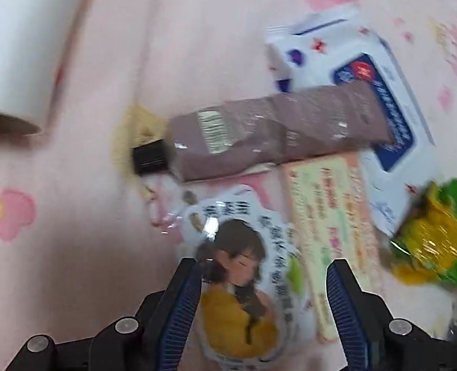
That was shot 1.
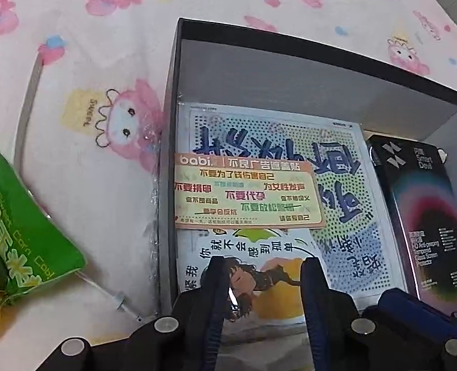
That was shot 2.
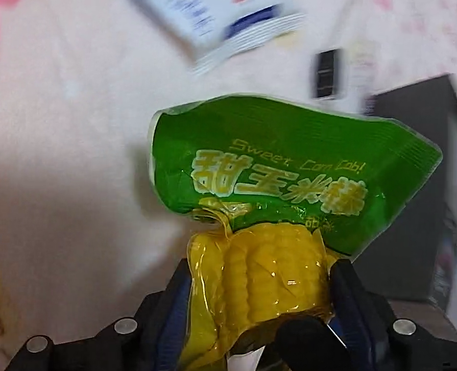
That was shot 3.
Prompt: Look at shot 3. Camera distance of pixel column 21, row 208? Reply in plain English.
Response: Somewhere near 8.9 cm.

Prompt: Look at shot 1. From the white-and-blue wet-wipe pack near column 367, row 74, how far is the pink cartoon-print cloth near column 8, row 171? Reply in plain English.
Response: Best guess: 20.8 cm.

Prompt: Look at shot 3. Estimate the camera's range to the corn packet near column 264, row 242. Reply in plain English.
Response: That's 10.8 cm.

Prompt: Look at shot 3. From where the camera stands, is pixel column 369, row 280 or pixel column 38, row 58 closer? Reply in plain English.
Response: Pixel column 38, row 58 sits closer.

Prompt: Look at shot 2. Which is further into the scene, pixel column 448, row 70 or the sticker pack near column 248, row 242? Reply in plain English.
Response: Pixel column 448, row 70, I'd say.

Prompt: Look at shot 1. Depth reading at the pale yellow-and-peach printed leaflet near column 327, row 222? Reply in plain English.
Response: 17.3 cm from the camera.

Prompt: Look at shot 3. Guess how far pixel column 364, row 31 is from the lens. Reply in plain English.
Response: Its depth is about 28.1 cm.

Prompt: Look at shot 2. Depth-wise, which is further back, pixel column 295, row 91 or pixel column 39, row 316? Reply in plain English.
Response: I think pixel column 295, row 91.

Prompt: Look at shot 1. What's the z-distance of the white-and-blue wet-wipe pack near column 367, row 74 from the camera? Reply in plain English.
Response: Roughly 18.2 cm.

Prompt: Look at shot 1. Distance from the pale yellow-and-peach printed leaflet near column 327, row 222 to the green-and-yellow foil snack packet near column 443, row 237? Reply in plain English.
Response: Around 9.4 cm, point to point.

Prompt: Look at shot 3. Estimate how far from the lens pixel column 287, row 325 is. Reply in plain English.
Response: 8.9 cm, roughly.

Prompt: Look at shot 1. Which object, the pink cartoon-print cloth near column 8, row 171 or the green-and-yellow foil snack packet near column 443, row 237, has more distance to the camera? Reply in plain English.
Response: Probably the green-and-yellow foil snack packet.

